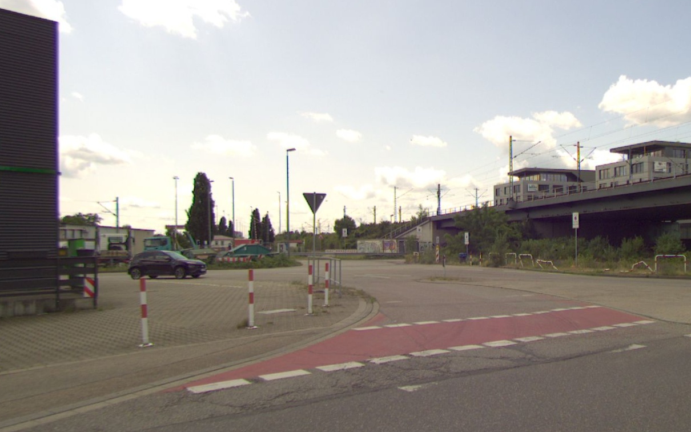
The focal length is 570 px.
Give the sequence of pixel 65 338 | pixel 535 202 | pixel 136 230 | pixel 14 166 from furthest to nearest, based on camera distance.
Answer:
1. pixel 136 230
2. pixel 535 202
3. pixel 14 166
4. pixel 65 338

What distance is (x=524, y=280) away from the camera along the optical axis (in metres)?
25.2

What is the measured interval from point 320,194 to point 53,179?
8063mm

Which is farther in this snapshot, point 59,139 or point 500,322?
point 59,139

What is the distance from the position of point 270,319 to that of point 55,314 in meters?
5.18

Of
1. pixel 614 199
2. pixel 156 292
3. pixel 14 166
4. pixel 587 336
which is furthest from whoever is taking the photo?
pixel 614 199

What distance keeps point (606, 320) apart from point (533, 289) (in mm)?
9330

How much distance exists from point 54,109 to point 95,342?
9.19 meters

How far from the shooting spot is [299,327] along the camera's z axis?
10.1m

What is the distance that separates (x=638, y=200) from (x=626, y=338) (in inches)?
1860

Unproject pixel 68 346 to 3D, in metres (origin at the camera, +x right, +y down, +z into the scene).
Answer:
(-4.29, 1.98, 9.45)

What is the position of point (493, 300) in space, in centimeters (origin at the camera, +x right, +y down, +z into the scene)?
(403, 223, 1500)

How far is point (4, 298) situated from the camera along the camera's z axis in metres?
14.0

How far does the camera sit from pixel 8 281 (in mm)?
15749

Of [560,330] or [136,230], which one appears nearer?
[560,330]

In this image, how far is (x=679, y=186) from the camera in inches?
1747

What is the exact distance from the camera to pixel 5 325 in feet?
39.2

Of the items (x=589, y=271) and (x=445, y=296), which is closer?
(x=445, y=296)

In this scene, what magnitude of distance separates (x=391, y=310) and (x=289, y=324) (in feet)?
9.59

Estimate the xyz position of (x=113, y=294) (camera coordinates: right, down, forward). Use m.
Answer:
(-7.04, 2.34, 18.42)

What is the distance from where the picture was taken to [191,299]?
634 inches

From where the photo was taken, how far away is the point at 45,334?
10.9 metres

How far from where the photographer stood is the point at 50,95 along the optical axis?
1655 cm
